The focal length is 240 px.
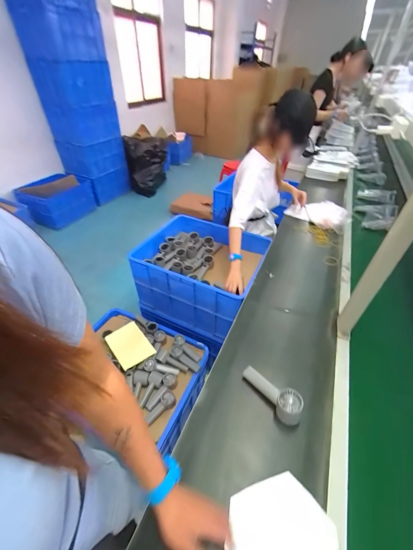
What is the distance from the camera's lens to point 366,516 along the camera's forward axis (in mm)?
591

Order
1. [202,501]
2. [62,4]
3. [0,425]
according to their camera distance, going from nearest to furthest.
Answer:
1. [0,425]
2. [202,501]
3. [62,4]

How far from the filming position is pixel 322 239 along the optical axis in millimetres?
1177

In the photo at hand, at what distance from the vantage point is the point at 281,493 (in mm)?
456

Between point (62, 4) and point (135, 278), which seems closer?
point (135, 278)

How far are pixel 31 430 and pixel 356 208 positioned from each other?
1.697 metres

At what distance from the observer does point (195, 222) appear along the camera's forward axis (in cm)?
143.2

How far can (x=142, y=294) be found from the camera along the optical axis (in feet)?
4.200

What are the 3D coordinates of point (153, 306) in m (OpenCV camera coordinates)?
(-0.287, 0.170, 1.301)

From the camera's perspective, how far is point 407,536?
54.5 cm

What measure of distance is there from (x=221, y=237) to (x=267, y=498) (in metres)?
1.107

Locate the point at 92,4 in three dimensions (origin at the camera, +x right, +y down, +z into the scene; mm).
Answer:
(-897, -2125, 1895)

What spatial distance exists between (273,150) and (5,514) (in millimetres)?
1403

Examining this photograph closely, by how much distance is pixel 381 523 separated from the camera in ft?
1.883

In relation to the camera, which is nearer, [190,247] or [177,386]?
[177,386]

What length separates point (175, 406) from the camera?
0.985 meters

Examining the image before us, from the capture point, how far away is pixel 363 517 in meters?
0.592

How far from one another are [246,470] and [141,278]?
0.887 meters

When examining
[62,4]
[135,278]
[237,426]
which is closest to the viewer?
[237,426]

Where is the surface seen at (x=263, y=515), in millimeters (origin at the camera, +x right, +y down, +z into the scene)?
(102, 434, 436)

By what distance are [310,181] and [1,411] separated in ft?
7.043

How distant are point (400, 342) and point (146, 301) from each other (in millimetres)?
1093

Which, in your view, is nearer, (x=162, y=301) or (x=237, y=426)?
(x=237, y=426)
